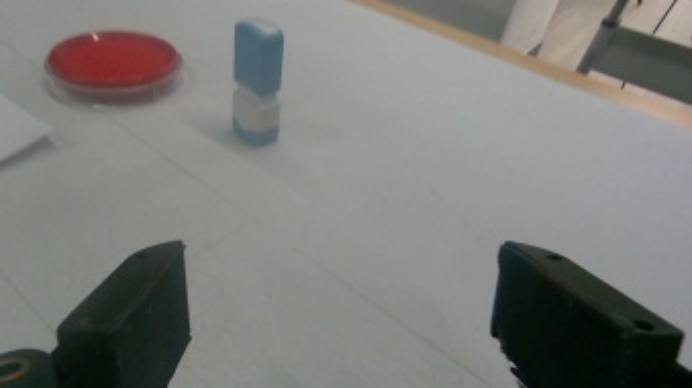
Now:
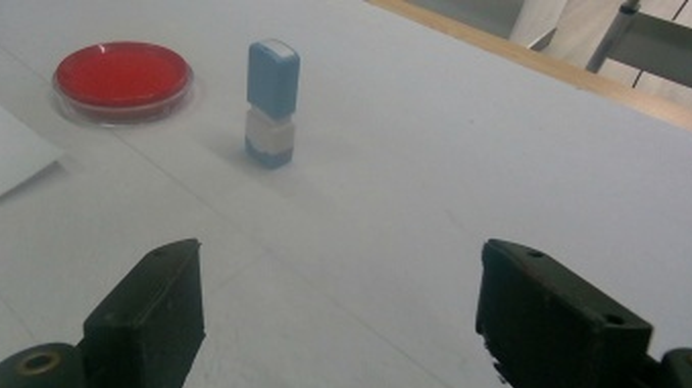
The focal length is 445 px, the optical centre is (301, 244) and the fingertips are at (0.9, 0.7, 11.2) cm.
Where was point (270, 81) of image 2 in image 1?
[255, 58]
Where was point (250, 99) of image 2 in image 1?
[236, 78]
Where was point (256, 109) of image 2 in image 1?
[242, 88]
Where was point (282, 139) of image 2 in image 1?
[268, 117]
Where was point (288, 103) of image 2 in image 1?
[273, 80]
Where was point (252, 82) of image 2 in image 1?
[237, 61]
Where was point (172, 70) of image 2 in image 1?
[161, 56]
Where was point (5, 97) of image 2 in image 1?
out of view
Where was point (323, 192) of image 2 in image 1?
[309, 169]
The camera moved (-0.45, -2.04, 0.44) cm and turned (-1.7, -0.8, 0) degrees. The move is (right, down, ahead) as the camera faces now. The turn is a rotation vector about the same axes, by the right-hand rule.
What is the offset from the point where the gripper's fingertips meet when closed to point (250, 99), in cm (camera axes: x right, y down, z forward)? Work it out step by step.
Match in image 1: (236, 78)
Lens distortion: small
Corrected for the turn = (236, 78) rotated by (1.7, 0.8, 0) degrees = (242, 63)
Disparity in y = 63 - 99 = -36 px
Pixels from centre = 63 - 244 = -181 px
Depth = (focal length * move down - pixels from centre * move ahead) / disparity = (445 * (-2.04) - (-181) * 0.44) / (-36) = (-907.8 - (-79.64)) / (-36) = -828.16 / (-36) = 23.0 cm
Right of the camera = (x - centre x) * depth / focal length = (250 - 301) * 23.0 / 445 = -2.6 cm
Down from the camera = (y - centre y) * depth / focal length = (99 - 244) * 23.0 / 445 = -7.5 cm
Offset = (right, down, depth) - fingertips = (-2.6, -7.5, 23.0) - (0.9, 0.7, 11.2) = (-3.5, -8.2, 11.8) cm
Between the fingers? no
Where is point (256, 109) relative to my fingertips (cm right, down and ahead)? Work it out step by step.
Match in image 1: (242, 88)
Lens distortion: small
Corrected for the turn = (242, 88) rotated by (1.7, 0.8, 0) degrees = (248, 73)
Disparity in y = 73 - 109 = -36 px
Pixels from centre = 73 - 244 = -171 px
Depth = (focal length * move down - pixels from centre * move ahead) / disparity = (445 * (-2.04) - (-171) * 0.44) / (-36) = (-907.8 - (-75.24)) / (-36) = -832.56 / (-36) = 23.1 cm
Right of the camera = (x - centre x) * depth / focal length = (256 - 301) * 23.1 / 445 = -2.3 cm
Down from the camera = (y - centre y) * depth / focal length = (109 - 244) * 23.1 / 445 = -7.0 cm
Offset = (right, down, depth) - fingertips = (-2.3, -7.0, 23.1) - (0.9, 0.7, 11.2) = (-3.2, -7.7, 11.9) cm
Between the fingers? no
